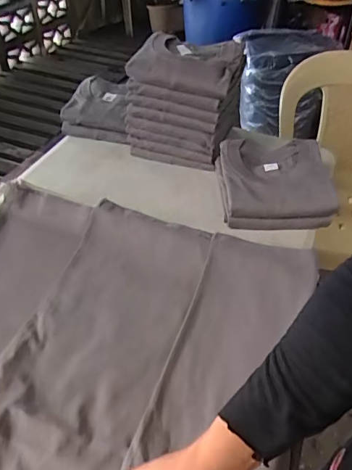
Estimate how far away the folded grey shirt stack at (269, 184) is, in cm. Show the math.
Opposite edges: (219, 185), (334, 185)
True size: about 22.5 cm
Size in the image = 334 - 219 = 115 px
Focal length: about 440 px
Depth = focal length * true size / size in the image = 440 * 22.5 / 115 = 86.1 cm
